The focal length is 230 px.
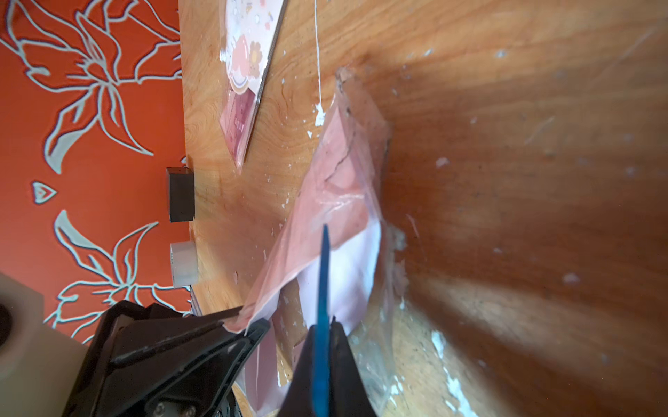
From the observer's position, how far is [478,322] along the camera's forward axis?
8.0 cm

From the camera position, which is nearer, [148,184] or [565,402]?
[565,402]

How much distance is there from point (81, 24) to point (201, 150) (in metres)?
0.385

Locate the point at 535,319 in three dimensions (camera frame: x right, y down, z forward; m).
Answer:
(0.061, 0.032, 0.068)

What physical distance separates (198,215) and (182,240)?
0.201 meters

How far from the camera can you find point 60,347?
11.9cm

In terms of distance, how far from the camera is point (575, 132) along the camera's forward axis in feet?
0.198

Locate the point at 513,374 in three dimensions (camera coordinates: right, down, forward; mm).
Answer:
(59, 50, 74)

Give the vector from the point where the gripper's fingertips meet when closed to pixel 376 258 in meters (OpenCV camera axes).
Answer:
(0.024, -0.026, 0.018)

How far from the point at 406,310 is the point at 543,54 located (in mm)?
94

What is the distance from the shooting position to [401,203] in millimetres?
102

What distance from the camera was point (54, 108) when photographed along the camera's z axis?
1.547ft

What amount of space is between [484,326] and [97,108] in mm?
739

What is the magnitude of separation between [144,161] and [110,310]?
0.540 m

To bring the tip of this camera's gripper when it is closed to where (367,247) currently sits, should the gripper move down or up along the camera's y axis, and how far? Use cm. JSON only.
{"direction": "up", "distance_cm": 3.2}

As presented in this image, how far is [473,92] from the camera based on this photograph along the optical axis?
0.078 m

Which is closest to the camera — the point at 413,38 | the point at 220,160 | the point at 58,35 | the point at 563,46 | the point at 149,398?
the point at 563,46

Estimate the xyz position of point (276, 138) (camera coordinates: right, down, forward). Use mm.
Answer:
(-41, -50, 192)

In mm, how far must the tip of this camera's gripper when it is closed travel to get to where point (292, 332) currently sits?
108

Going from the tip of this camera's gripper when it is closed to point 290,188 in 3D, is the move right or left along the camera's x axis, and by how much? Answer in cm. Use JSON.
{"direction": "left", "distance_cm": 2.8}

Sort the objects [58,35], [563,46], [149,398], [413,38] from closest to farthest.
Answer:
[563,46] → [413,38] → [149,398] → [58,35]

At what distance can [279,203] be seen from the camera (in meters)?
0.194

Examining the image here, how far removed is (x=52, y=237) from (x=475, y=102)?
29.69 inches

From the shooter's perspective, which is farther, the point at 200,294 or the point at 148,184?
the point at 148,184

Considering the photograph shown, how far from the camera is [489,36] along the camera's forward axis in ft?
0.242

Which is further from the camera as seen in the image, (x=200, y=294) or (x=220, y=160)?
(x=200, y=294)

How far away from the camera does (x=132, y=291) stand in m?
0.584
